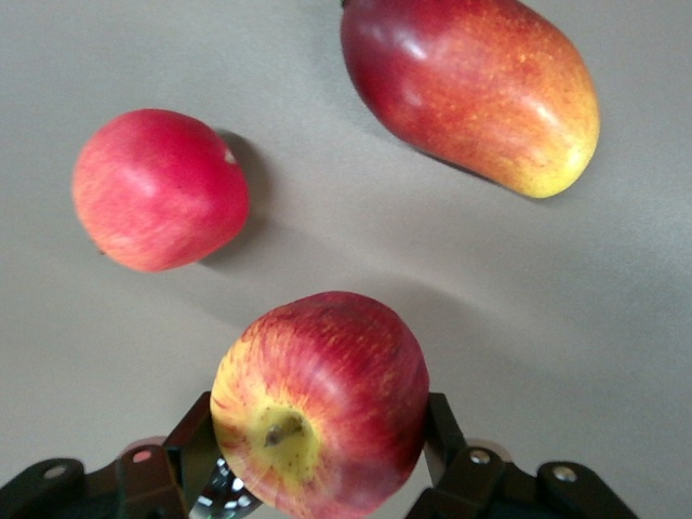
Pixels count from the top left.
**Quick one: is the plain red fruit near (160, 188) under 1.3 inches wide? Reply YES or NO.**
NO

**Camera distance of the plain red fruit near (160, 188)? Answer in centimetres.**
17.8 centimetres

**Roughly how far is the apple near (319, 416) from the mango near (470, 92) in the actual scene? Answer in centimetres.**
12.6 centimetres

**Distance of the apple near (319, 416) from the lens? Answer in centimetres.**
12.2 centimetres

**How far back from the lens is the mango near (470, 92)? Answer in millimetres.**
155 millimetres

